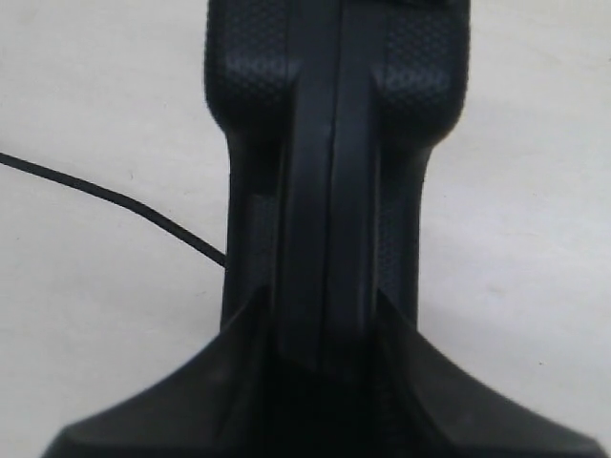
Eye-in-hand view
Q: Find the depth of the point at (x=344, y=176).
A: About 10.8 centimeters
Q: Which is nearer to us in this shot, the point at (x=147, y=205) or the point at (x=269, y=372)?
A: The point at (x=269, y=372)
Q: Is it more than 40 centimeters from the camera to the point at (x=552, y=247)? (yes/no)
A: No
Q: Does the point at (x=605, y=101) sit beyond the 70 centimeters mark from the camera? (yes/no)
A: No
Q: how far between the point at (x=269, y=372) and the point at (x=114, y=74)
A: About 31.0 centimeters
Q: How far back from the lens is the point at (x=114, y=74)?
A: About 34.7 centimeters
Q: Need depth of the point at (x=601, y=62) from the camera.
A: About 31.3 centimeters
